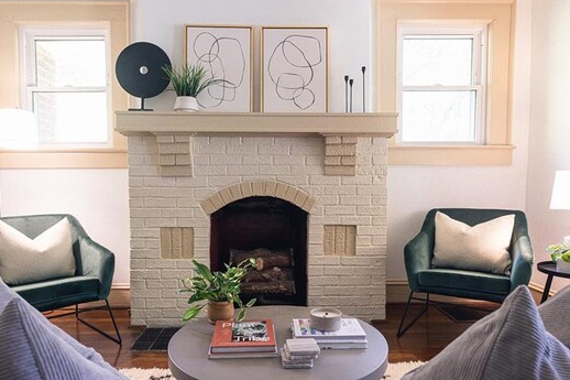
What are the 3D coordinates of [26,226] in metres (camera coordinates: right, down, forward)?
(-1.84, 0.26, 2.72)

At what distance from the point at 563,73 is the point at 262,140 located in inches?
91.0

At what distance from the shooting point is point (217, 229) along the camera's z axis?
10.1ft

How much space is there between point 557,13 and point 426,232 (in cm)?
195

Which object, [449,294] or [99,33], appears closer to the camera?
[449,294]

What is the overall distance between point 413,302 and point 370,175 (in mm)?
1183

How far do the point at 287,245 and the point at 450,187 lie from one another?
1456mm

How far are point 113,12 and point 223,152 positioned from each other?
153cm

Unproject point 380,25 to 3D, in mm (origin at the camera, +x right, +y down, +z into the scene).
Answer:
(771, -1336, 3349)

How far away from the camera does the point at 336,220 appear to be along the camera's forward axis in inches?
117

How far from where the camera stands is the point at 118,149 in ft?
10.5

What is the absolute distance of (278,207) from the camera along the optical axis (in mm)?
3150

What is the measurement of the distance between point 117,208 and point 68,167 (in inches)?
20.1

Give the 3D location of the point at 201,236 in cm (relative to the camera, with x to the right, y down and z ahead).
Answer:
(-61, 34, 289)

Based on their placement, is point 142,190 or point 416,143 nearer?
point 142,190

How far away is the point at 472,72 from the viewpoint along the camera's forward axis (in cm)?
353

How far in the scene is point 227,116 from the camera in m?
2.77

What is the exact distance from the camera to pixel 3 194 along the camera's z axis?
10.4ft

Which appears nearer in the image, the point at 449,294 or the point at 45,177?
the point at 449,294

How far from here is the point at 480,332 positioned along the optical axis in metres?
0.69

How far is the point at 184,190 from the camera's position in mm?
2883
